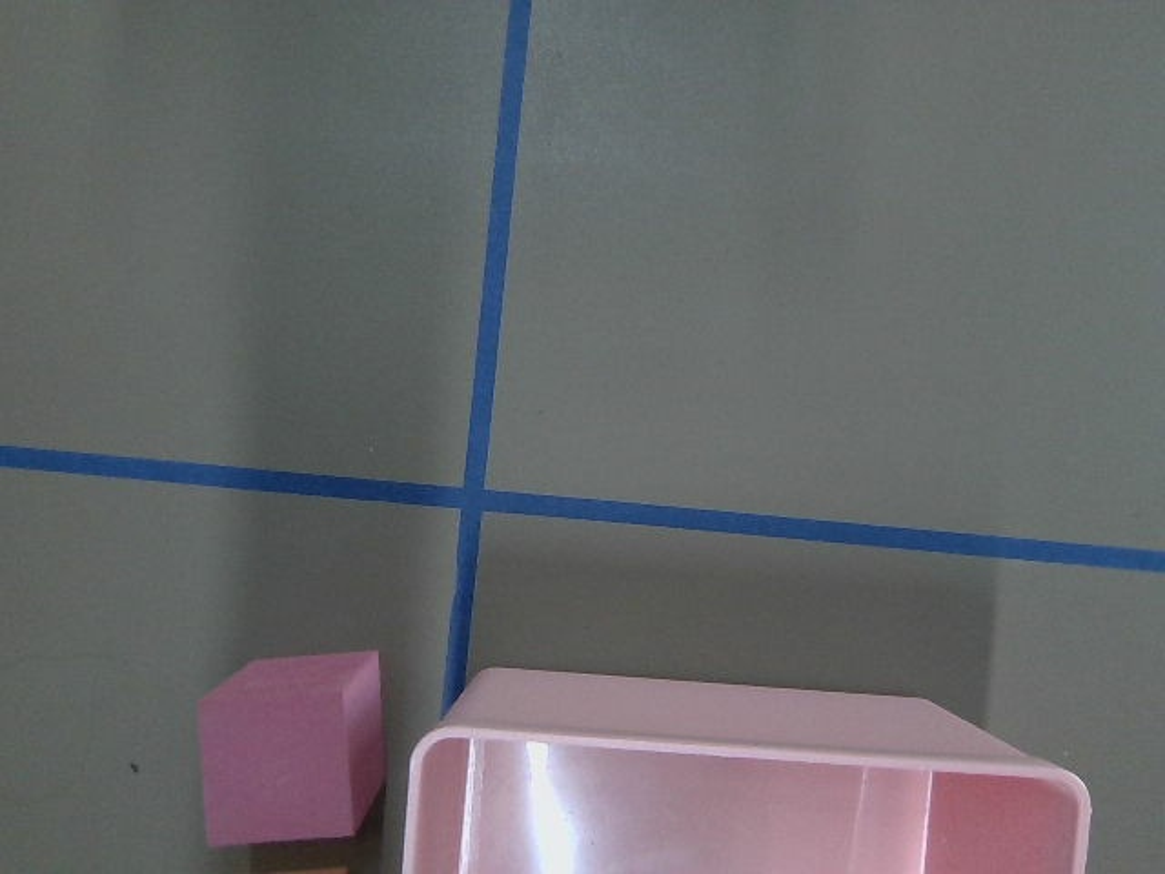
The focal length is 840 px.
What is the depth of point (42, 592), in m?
0.398
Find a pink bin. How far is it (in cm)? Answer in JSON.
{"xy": [552, 772], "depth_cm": 40.4}
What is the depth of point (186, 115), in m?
0.392
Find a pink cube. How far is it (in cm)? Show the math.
Position in the image: (293, 729)
Edges: (286, 657), (299, 839)
Size in pixels = sqrt((299 - 286)**2 + (839 - 657)**2) = 182 px
Real size ~ 8.1 cm
Distance from the camera = focal length * real size / size in pixels = 840 * 8.1 / 182 = 37.4 cm
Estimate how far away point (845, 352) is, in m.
0.402
